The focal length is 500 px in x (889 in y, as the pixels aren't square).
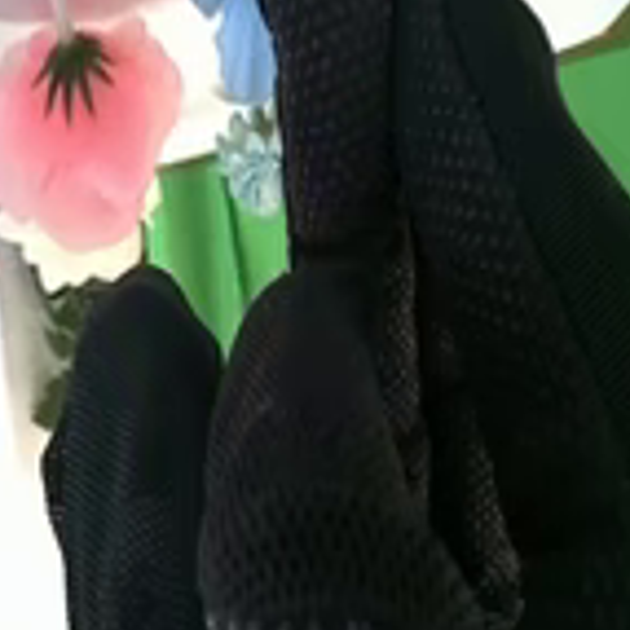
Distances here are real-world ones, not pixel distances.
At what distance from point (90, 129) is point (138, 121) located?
0.037 ft

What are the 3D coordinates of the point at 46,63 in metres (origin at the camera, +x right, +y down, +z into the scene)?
(-0.067, -0.035, 0.124)

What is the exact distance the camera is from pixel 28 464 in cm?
247.9

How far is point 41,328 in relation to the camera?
8.644ft

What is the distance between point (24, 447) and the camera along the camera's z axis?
2478mm

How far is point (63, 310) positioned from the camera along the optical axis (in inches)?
105.79

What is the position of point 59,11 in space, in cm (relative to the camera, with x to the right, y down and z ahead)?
(-6.2, -4.1, 12.1)

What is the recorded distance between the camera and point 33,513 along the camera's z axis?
248.7cm

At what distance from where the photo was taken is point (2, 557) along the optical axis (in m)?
2.510

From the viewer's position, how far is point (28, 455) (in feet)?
8.130

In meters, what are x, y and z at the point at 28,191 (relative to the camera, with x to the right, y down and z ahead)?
(-0.070, -0.017, 0.121)

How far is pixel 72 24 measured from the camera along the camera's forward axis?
0.448ft

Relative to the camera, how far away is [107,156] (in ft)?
0.400
